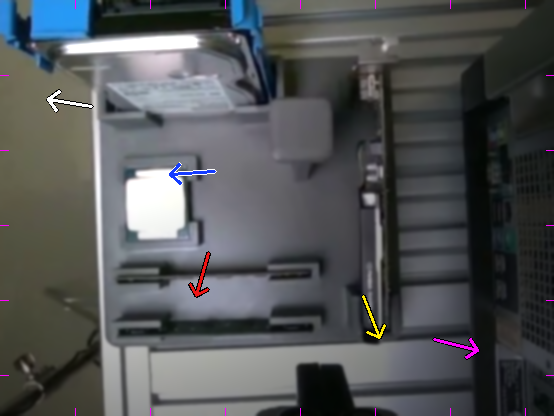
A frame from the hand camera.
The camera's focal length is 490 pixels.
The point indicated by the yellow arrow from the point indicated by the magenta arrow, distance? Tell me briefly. 100mm or so.
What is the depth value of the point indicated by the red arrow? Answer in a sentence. That's 362mm.
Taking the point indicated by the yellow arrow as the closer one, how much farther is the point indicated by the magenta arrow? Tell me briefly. About 55mm.
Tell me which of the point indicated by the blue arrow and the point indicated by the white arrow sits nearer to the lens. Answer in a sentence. Pretty sure it's the point indicated by the blue arrow.
